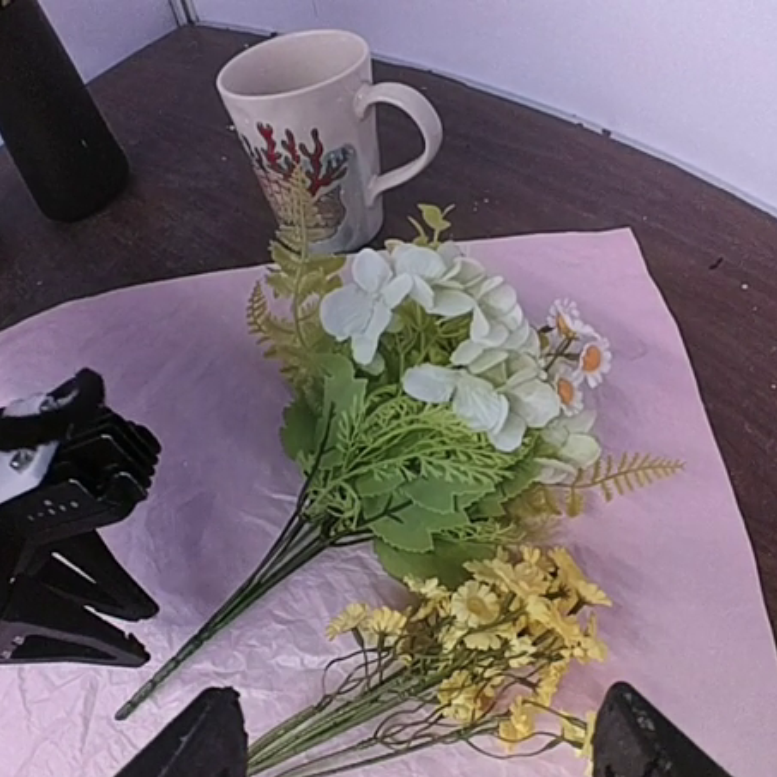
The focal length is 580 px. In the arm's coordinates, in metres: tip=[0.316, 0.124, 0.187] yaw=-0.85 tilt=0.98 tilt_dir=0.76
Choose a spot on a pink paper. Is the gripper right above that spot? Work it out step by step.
Pink paper: at (7, 745)
Where the gripper would land: (441, 731)
Gap right in the picture ≈ -0.244 m
Gap up in the picture ≈ -0.034 m
Picture right, in the arm's axes = (cos(yaw), sin(yaw)) = (cos(-0.85), sin(-0.85)) = (0.660, -0.751)
Picture up, in the arm's axes = (-sin(yaw), cos(yaw)) = (0.751, 0.660)
Move = gap right × picture right + gap up × picture up = -0.244 × (0.660, -0.751) + (-0.034) × (0.751, 0.660) = (-0.187, 0.161) m
Goal = tip + move = (0.316, 0.124) + (-0.187, 0.161) = (0.129, 0.285) m
Length of the move = √((-0.187)² + 0.161²) = 0.247 m
Lined up (within 0.02 m)? 0.247 ≥ 0.02, so no
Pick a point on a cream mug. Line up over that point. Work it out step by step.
Cream mug: at (301, 95)
Where the gripper would land: (441, 731)
Gap right in the picture ≈ -0.058 m
Gap up in the picture ≈ 0.288 m
Picture right, in the arm's axes = (cos(yaw), sin(yaw)) = (cos(-0.85), sin(-0.85)) = (0.660, -0.751)
Picture up, in the arm's axes = (-sin(yaw), cos(yaw)) = (0.751, 0.660)
Move = gap right × picture right + gap up × picture up = -0.058 × (0.660, -0.751) + 0.288 × (0.751, 0.660) = (0.178, 0.234) m
Goal = tip + move = (0.316, 0.124) + (0.178, 0.234) = (0.494, 0.358) m
Length of the move = √(0.178² + 0.234²) = 0.294 m
Lined up before moving (within 0.02 m)? 0.294 ≥ 0.02, so no
